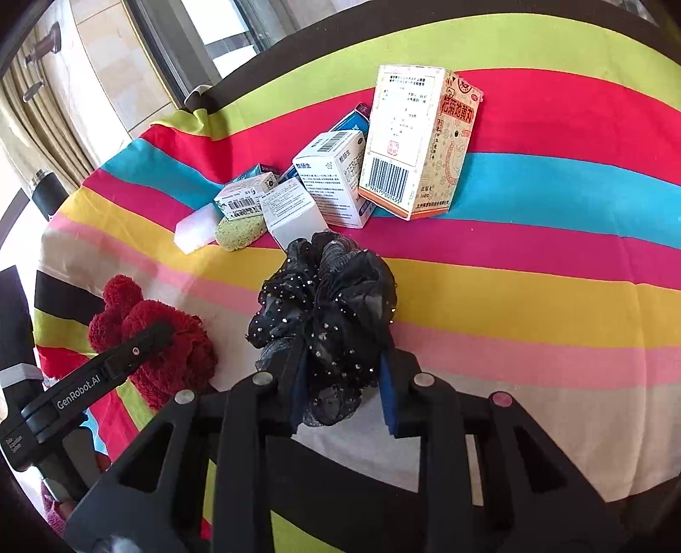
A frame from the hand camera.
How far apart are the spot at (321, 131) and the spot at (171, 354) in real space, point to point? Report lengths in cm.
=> 22.7 cm
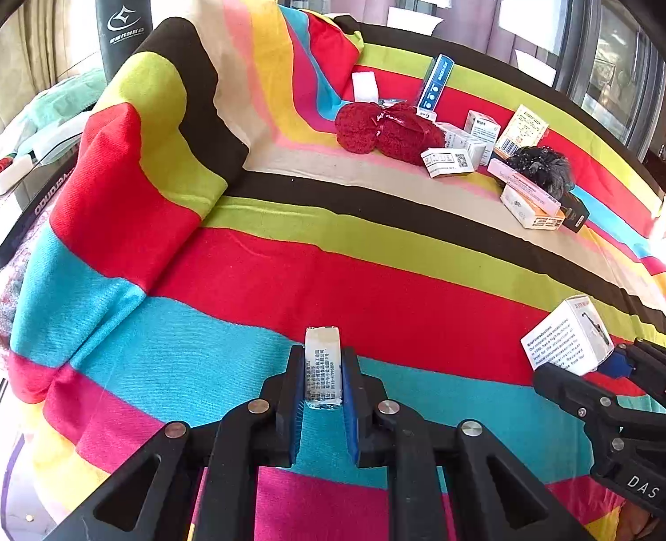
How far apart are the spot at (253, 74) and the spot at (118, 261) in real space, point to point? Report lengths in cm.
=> 20.3 cm
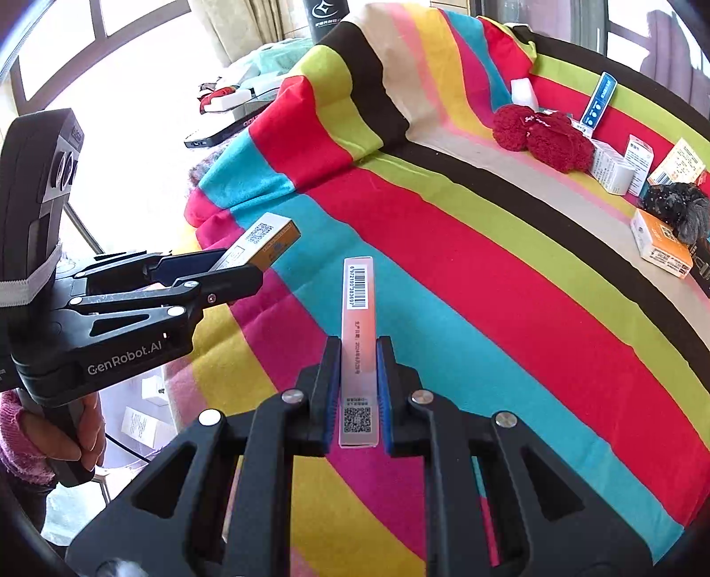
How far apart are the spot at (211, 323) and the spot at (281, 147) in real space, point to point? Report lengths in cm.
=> 15.7 cm
